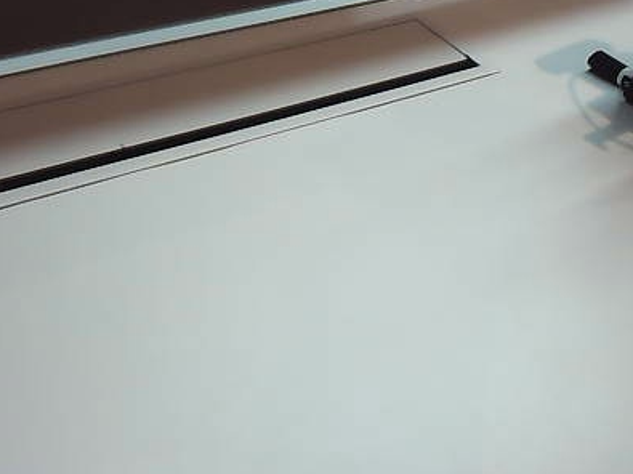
the surface at (427, 417) z-depth - 334 millimetres
the surface at (465, 297) z-depth - 393 millimetres
the surface at (491, 247) z-depth - 423 millimetres
the surface at (378, 200) z-depth - 455 millimetres
